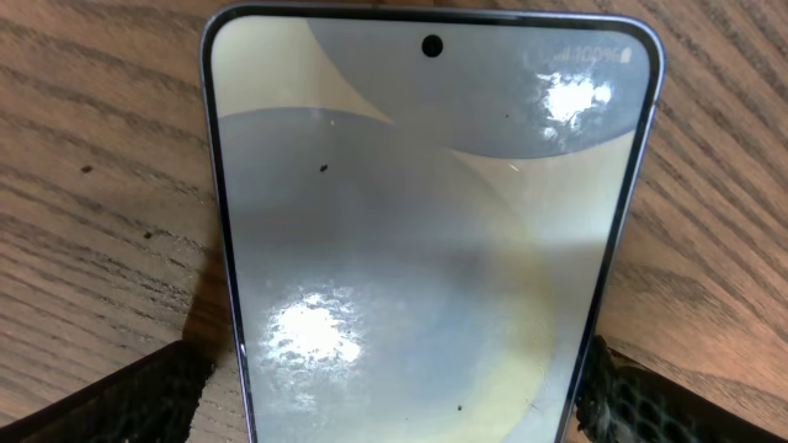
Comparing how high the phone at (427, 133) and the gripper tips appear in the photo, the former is higher.
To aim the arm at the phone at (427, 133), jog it 0.007 m to the right and 0.055 m up.
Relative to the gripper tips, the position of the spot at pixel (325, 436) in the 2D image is lower.
